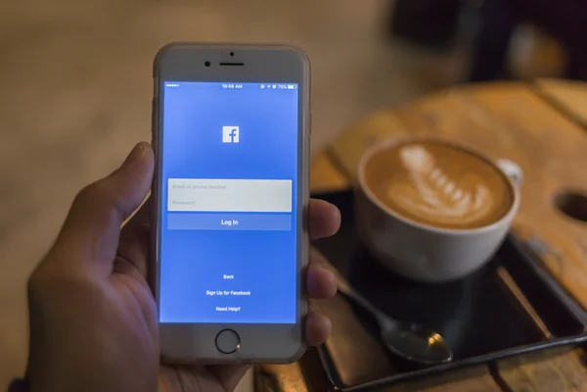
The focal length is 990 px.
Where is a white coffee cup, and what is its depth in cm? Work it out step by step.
Position in the image: (429, 240)
Edge pixels: (357, 224), (506, 234)
Size in pixels = √((506 - 357)² + (234 - 224)²) = 149 px
Physical size ≈ 9.7 cm
Distance from the camera = focal length × physical size / size in pixels = 990 × 9.7 / 149 = 64.4 cm
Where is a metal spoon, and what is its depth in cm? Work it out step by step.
Position in the image: (401, 331)
Edge pixels: (327, 266), (446, 362)
Size in pixels = √((446 - 327)² + (362 - 266)²) = 153 px
Physical size ≈ 9.6 cm
Distance from the camera = focal length × physical size / size in pixels = 990 × 9.6 / 153 = 62.1 cm
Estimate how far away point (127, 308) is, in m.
0.596
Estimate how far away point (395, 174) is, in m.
0.689
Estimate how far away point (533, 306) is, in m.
0.656
